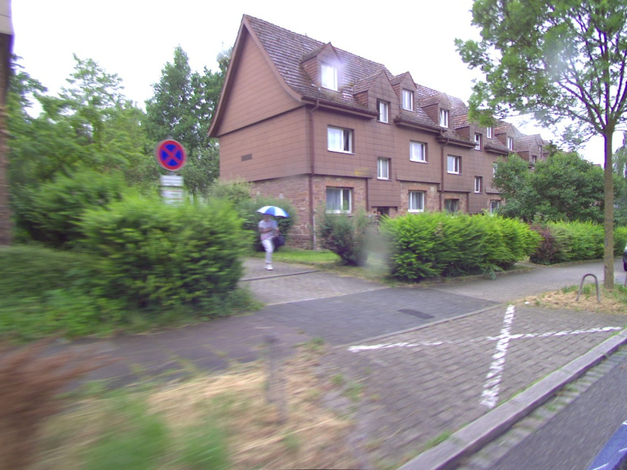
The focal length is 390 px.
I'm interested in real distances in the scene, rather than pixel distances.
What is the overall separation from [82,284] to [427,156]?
19632 millimetres

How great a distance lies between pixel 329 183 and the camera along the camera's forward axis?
17307 mm

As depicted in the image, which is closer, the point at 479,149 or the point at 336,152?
the point at 336,152

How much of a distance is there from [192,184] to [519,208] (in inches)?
823

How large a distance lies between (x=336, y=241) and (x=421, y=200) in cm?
1316

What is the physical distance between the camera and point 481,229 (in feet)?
34.5

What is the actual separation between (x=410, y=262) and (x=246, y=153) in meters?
12.9

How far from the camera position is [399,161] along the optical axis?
20.1 meters

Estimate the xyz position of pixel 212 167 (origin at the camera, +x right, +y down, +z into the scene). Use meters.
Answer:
(-7.48, -4.83, 29.10)

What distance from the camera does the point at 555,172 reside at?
1953cm

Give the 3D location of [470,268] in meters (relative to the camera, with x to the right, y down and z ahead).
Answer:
(4.52, 0.92, 11.08)

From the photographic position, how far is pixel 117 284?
18.0 ft

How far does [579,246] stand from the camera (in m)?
15.5

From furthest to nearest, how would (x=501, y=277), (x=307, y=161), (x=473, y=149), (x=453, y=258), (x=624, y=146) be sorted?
(x=624, y=146) > (x=473, y=149) > (x=307, y=161) > (x=501, y=277) > (x=453, y=258)

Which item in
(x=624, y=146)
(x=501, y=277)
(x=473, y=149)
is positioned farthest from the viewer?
(x=624, y=146)

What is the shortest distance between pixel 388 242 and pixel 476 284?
2480 mm

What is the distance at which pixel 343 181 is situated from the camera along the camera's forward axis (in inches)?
700

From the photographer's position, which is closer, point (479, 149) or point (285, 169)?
point (285, 169)

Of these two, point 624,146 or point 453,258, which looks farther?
point 624,146

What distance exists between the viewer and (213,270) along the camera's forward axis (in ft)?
18.7

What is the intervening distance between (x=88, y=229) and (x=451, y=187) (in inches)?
840

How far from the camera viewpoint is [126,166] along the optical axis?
12687 millimetres

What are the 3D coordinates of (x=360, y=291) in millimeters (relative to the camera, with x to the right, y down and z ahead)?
(972, 1125, 7971)
